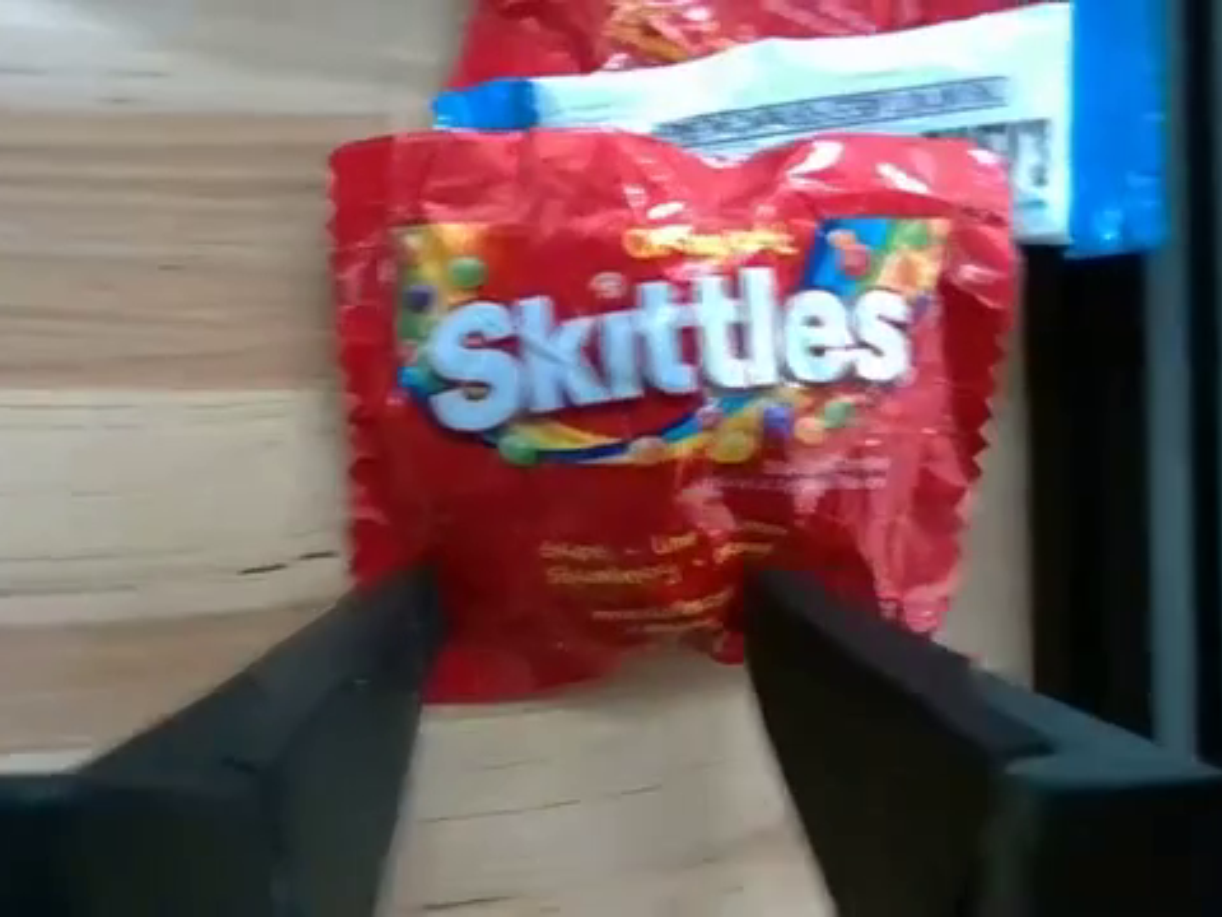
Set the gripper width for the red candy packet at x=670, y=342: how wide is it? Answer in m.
0.077 m.
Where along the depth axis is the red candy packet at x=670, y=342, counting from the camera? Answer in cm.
8.5 cm.
